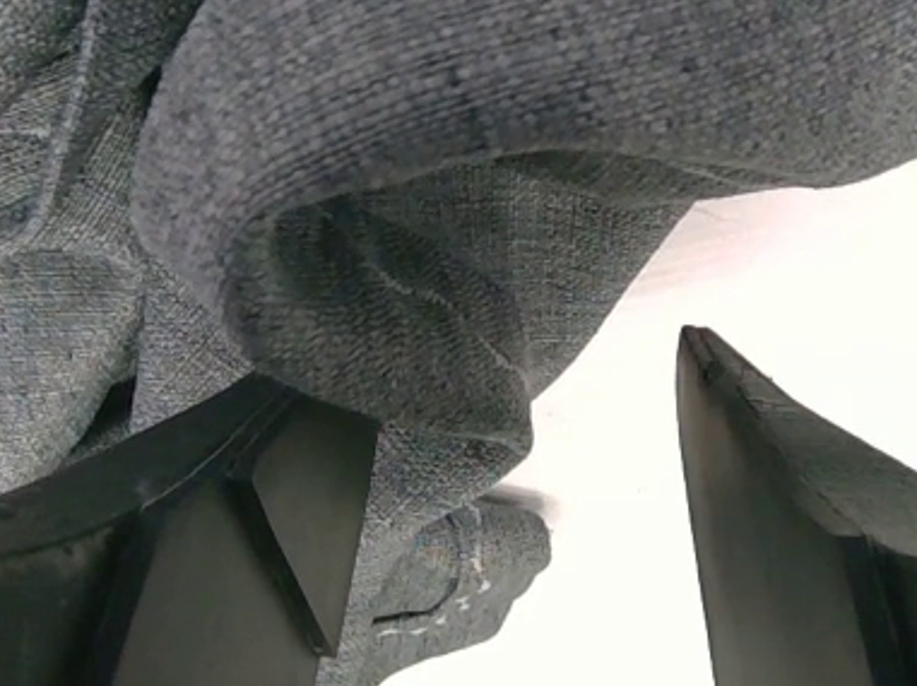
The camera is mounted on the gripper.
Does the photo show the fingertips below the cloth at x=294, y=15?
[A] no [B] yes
B
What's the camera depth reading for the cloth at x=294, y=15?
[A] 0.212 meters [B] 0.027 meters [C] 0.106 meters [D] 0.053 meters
C
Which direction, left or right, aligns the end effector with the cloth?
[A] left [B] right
A
